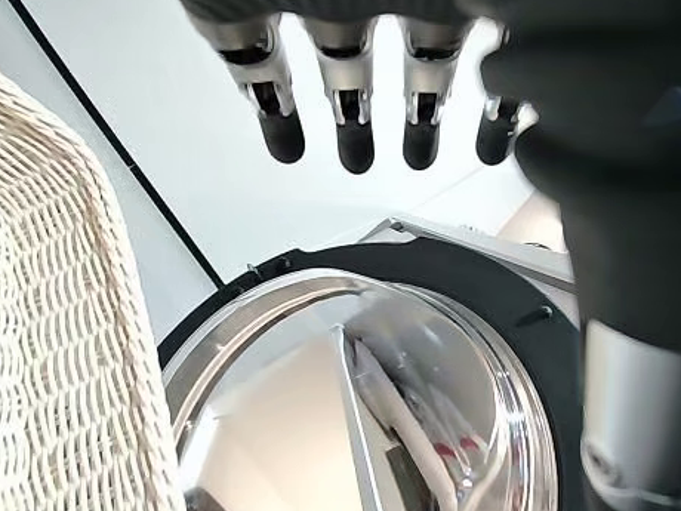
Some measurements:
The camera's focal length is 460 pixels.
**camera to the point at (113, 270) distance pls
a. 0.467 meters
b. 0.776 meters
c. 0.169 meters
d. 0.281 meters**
d

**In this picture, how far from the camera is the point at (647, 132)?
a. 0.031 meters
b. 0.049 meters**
b

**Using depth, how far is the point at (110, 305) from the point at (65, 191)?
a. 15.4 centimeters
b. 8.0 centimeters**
b

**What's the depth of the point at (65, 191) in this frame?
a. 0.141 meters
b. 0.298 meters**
b

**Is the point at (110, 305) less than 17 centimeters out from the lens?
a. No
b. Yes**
a

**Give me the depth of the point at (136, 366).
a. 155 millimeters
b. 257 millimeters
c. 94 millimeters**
b

